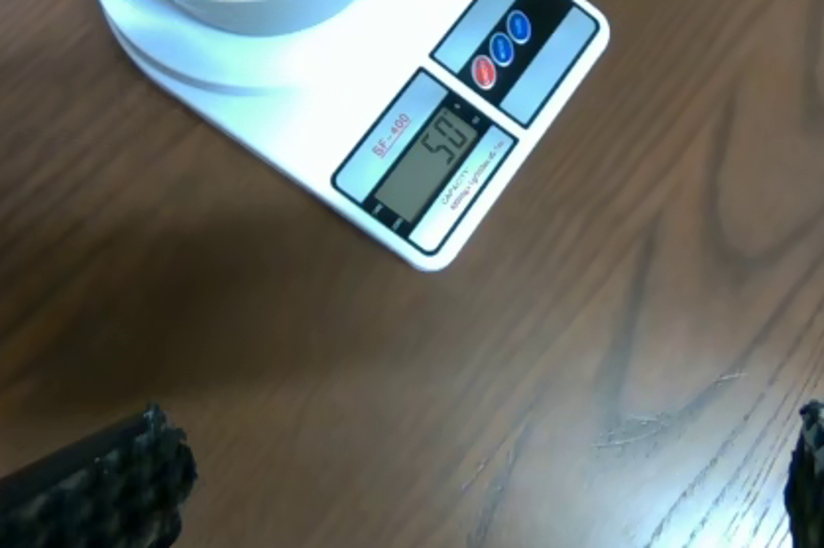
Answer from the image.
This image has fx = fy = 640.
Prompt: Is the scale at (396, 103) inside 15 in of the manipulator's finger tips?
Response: yes

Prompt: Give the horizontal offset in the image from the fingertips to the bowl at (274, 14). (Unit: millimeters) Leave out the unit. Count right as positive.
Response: -81

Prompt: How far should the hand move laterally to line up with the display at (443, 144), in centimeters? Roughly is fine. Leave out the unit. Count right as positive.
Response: -2

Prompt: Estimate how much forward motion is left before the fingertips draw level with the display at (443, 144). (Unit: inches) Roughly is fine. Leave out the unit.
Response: 8

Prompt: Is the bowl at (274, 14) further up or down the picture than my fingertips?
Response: up

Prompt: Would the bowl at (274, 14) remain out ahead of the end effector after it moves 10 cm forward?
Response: yes

